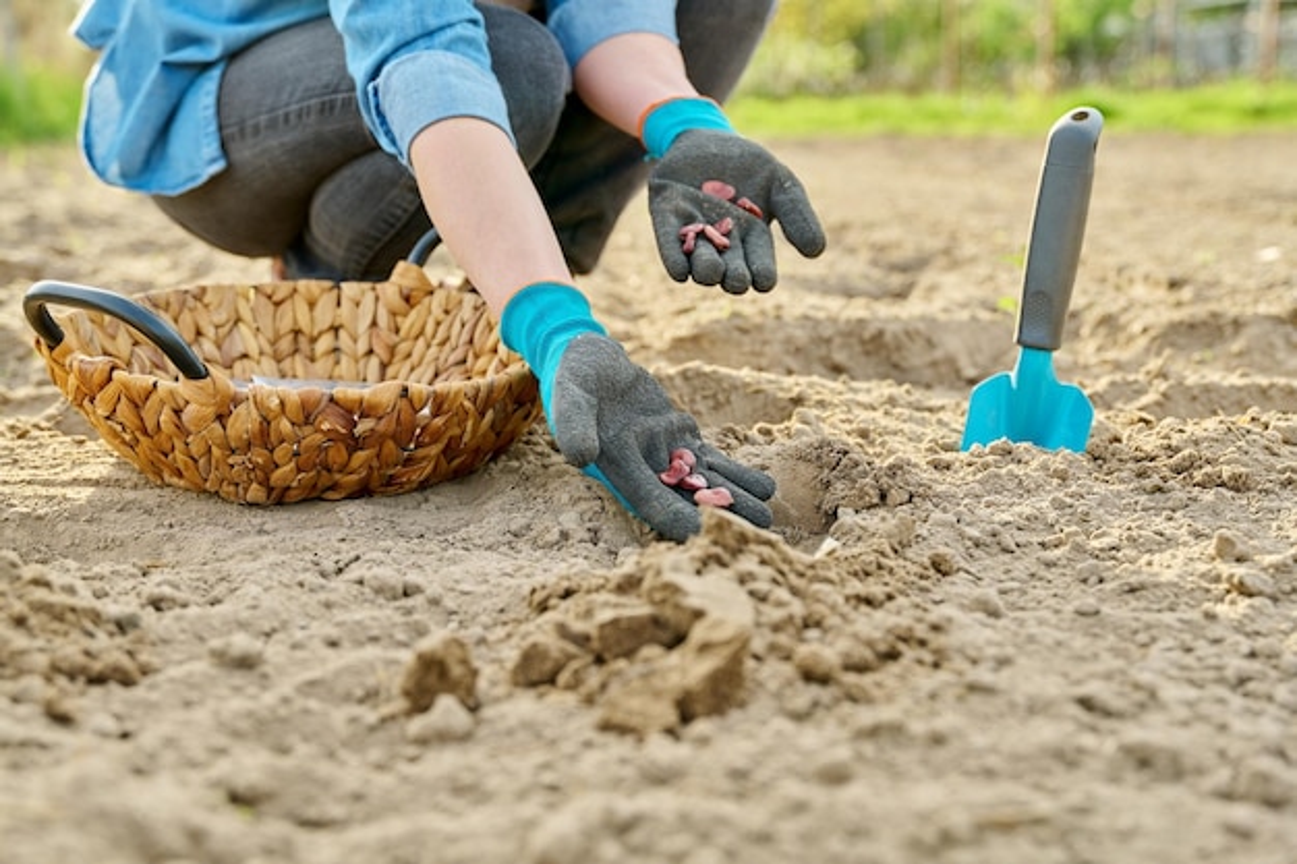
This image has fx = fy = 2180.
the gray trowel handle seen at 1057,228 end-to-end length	16 centimeters
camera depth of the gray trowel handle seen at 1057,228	144 centimeters
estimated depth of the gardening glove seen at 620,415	133 centimeters
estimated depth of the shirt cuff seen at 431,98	139 centimeters
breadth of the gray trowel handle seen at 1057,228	3 centimeters
